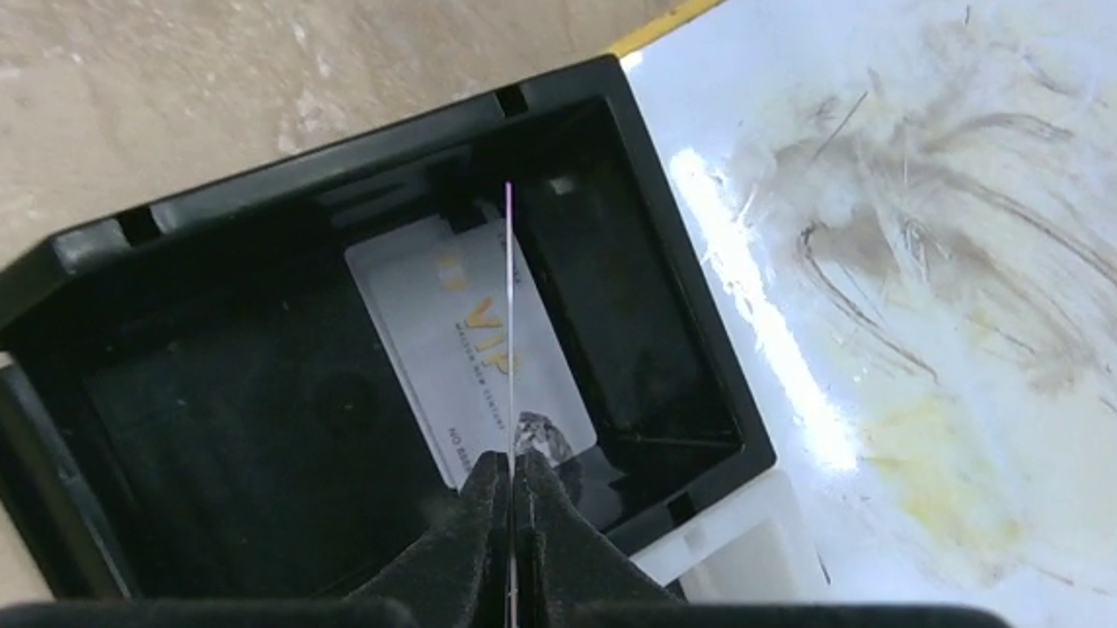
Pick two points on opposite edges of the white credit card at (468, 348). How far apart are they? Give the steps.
Actual span ≈ 5.5 cm
Edge pixels: (400, 379), (546, 314)
Span in pixels = sqrt((546 - 400)^2 + (379 - 314)^2) = 160 px
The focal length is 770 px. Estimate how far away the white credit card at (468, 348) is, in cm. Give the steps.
Depth = focal length * actual span / span in pixels = 770 * 5.5 / 160 = 26.5 cm
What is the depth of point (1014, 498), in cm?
26.6
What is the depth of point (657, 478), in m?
0.214
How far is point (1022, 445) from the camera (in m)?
0.261
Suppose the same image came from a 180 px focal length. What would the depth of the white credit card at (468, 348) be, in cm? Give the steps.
Depth = focal length * actual span / span in pixels = 180 * 5.5 / 160 = 6.2 cm
